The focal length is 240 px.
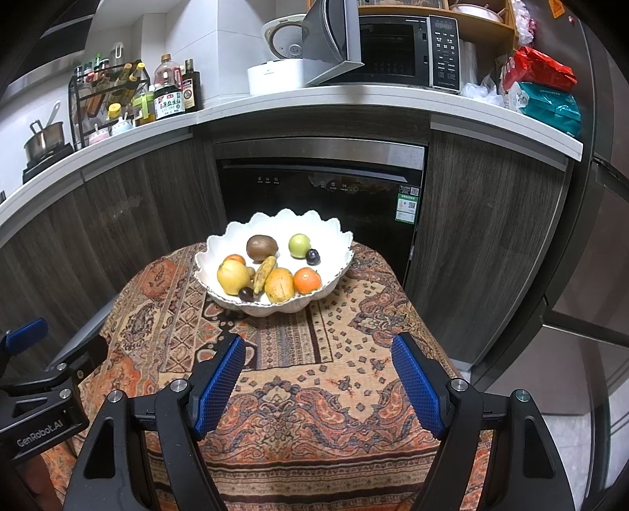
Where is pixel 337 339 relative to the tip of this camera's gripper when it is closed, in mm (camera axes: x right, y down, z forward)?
(28, 62, 209)

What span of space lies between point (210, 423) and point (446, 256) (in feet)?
1.868

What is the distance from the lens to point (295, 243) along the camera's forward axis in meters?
0.468

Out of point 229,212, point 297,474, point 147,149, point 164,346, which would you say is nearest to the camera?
point 297,474

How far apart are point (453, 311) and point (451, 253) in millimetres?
189

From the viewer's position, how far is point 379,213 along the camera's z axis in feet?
1.748

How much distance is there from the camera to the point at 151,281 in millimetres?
461

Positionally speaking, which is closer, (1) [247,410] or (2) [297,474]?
(2) [297,474]

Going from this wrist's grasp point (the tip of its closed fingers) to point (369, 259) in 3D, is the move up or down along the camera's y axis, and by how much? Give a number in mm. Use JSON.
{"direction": "up", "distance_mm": 60}

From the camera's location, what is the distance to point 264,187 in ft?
2.076

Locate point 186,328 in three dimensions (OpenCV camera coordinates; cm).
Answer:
(-22.0, 9.6, 36.0)

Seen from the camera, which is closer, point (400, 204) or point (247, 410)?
point (247, 410)

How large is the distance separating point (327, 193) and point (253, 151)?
0.775ft

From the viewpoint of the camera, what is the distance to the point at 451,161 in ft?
1.280

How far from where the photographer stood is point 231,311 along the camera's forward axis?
0.392 meters

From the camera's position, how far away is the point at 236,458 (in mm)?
199

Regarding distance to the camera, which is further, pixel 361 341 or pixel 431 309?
pixel 431 309

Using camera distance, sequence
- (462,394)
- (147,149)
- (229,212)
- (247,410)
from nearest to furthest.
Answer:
(462,394)
(247,410)
(147,149)
(229,212)

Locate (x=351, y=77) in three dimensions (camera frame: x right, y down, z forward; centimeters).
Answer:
(10.3, -57.7, 55.1)

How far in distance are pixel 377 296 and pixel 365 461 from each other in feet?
0.867

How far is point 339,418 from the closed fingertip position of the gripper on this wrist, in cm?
17.8

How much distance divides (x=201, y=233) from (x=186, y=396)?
777 millimetres

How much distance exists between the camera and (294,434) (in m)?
0.225

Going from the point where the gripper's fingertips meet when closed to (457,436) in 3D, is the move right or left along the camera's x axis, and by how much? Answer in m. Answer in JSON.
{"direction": "right", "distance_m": 0.040}

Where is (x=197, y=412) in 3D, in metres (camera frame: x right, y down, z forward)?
(-0.039, 0.047, 0.063)

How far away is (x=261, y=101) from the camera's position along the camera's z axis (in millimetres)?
451

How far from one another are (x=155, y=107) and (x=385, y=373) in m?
0.911
